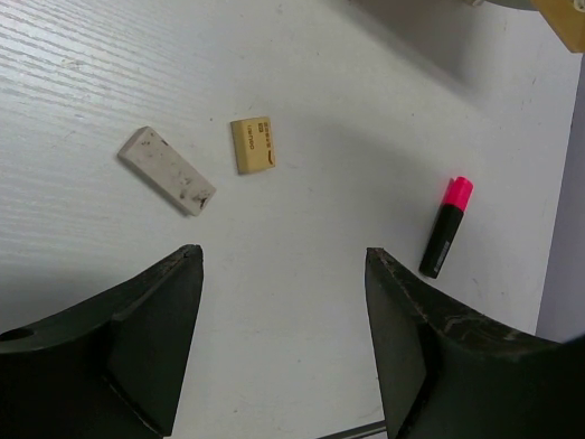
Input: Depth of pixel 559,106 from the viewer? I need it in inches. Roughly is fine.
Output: approx. 25 inches
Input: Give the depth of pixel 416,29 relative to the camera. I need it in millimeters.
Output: approx. 380 millimeters
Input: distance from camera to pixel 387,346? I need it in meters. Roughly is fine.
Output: approx. 0.11 meters
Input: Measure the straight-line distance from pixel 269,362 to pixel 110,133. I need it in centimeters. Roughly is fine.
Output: approx. 19 centimeters
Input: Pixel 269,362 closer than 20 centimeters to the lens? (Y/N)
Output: N
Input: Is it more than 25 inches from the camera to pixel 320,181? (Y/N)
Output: N
